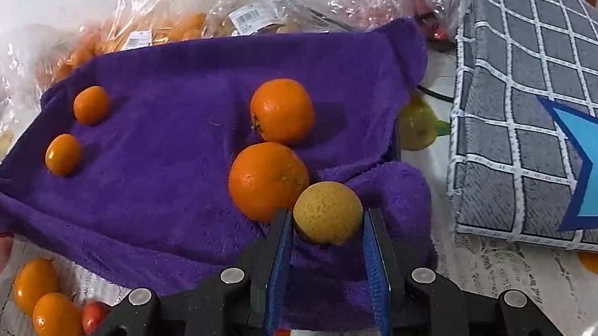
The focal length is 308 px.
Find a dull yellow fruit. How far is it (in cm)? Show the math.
Pixel: (328, 210)
Opposite edges: (293, 213), (362, 213)
Size in the image = 362 - 293 = 69 px
Actual size ≈ 2.6 cm
Depth = focal length · actual size / size in the image = 308 · 2.6 / 69 = 11.6 cm
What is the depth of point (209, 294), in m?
0.068
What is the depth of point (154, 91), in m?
0.262
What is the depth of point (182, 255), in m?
0.142
